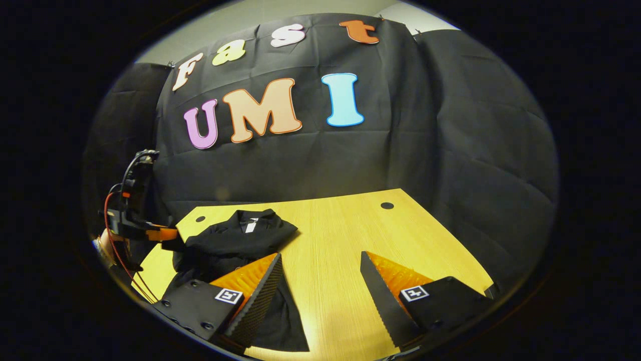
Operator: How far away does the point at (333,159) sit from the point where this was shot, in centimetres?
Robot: 72.6 centimeters
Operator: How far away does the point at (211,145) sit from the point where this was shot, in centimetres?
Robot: 71.8 centimeters
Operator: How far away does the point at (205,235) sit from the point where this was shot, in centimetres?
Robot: 46.8 centimeters
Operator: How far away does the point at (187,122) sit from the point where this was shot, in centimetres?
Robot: 64.8 centimeters
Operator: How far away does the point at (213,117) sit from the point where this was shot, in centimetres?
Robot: 64.8 centimeters
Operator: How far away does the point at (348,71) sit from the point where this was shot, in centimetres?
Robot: 54.6 centimeters
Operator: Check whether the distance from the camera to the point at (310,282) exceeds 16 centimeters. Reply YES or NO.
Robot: YES
